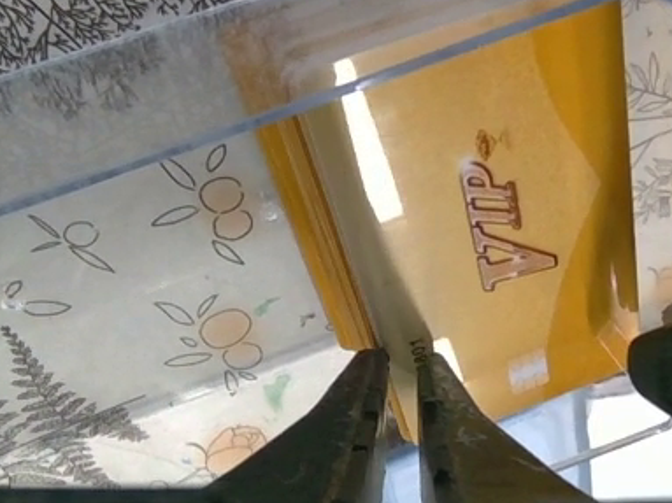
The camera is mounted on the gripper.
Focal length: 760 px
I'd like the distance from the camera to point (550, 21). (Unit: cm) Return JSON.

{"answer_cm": 11.9}

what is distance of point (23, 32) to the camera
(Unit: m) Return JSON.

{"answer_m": 0.149}

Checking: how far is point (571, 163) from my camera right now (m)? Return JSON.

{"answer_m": 0.131}

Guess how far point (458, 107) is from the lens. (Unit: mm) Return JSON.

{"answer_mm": 124}

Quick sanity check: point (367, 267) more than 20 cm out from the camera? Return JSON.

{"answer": false}

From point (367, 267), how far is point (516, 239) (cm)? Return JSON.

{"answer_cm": 2.8}

